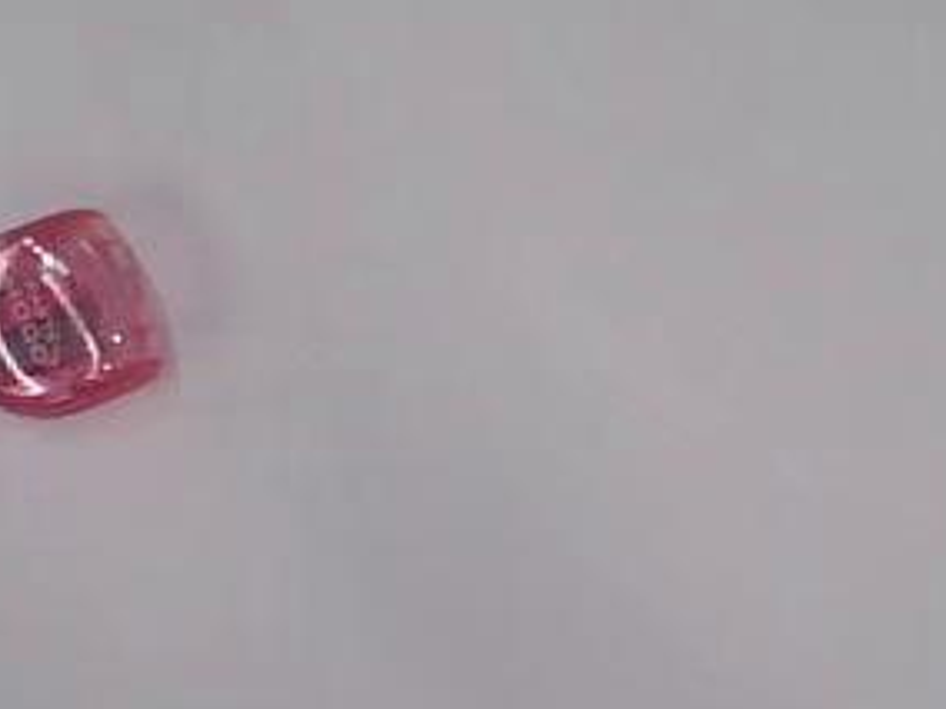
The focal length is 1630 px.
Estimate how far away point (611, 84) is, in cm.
33.8
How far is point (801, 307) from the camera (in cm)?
33.8
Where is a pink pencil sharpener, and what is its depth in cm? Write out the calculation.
Location: (51, 327)
Edge pixels: (13, 235), (82, 408)
Apparent span = √((82 - 13)² + (408 - 235)²) = 186 px
Real span ≈ 3.6 cm
Depth = focal length · real span / apparent span = 1630 · 3.6 / 186 = 31.5 cm
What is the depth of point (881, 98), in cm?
33.9
